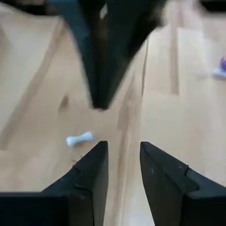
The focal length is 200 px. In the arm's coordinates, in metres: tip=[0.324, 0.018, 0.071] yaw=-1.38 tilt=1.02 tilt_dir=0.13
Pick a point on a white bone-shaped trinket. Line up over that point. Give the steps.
White bone-shaped trinket: at (79, 138)
Where the gripper would land: (110, 194)
Error right in the image: about -0.030 m
Error up in the image: about 0.052 m
Image right, in the arm's axes = (cos(yaw), sin(yaw)) = (cos(-1.38), sin(-1.38)) = (0.190, -0.982)
Image up, in the arm's axes = (-sin(yaw), cos(yaw)) = (0.982, 0.190)
Move = error right * image right + error up * image up = -0.030 * (0.190, -0.982) + 0.052 * (0.982, 0.190) = (0.045, 0.039) m
Goal = tip + move = (0.324, 0.018) + (0.045, 0.039) = (0.369, 0.057) m
Distance to move = sqrt(0.045^2 + 0.039^2) = 0.060 m
Already lined up (within 0.02 m)? 0.060 >= 0.02, so no
